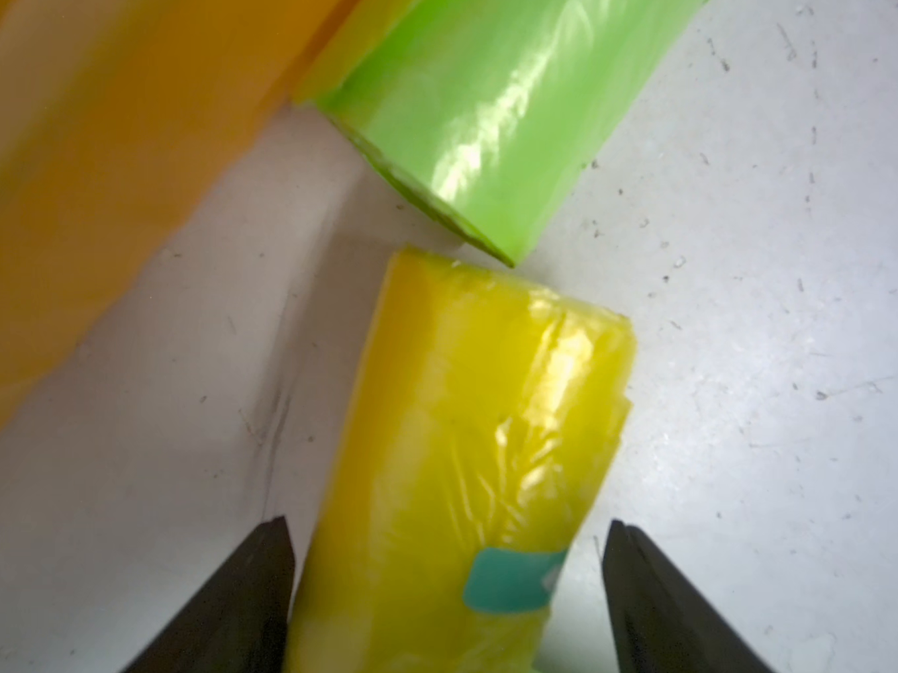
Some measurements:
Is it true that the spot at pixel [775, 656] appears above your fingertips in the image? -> no
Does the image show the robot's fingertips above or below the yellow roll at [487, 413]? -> below
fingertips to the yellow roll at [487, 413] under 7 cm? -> yes
